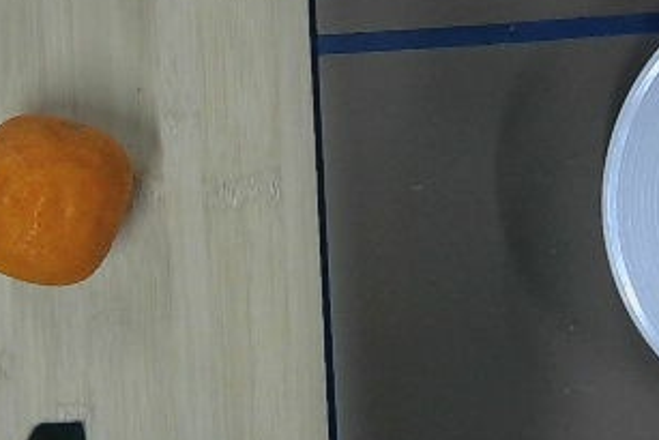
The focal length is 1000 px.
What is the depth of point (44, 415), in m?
0.507
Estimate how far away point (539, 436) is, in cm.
51.0
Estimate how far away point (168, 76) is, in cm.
49.8
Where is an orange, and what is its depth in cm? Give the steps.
Position in the image: (50, 185)
Edges: (19, 279), (72, 121)
Span in the image = sqrt((72 - 19)^2 + (279 - 121)^2) = 167 px
True span: about 7.5 cm
Depth = focal length * true span / span in the image = 1000 * 7.5 / 167 = 44.9 cm
